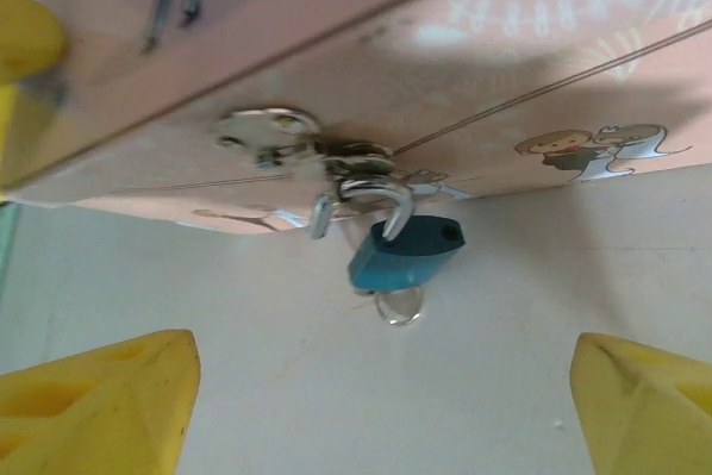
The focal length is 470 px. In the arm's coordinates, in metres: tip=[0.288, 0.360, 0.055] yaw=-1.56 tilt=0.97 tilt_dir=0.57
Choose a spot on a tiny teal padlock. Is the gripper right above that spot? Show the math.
Tiny teal padlock: at (400, 263)
Going straight down, the gripper lands at: (478, 352)
Offset right in the image ~ -0.011 m
Offset up in the image ~ 0.022 m
Image right, in the arm's axes = (cos(yaw), sin(yaw)) = (cos(-1.56), sin(-1.56)) = (0.011, -1.000)
Image up, in the arm's axes = (-sin(yaw), cos(yaw)) = (1.000, 0.011)
Move = offset right * image right + offset up * image up = -0.011 * (0.011, -1.000) + 0.022 * (1.000, 0.011) = (0.022, 0.011) m
Goal = tip + move = (0.288, 0.360) + (0.022, 0.011) = (0.310, 0.371) m
Length of the move = sqrt(0.022**2 + 0.011**2) = 0.025 m
Lined up (within 0.02 m)? 0.025 >= 0.02, so no
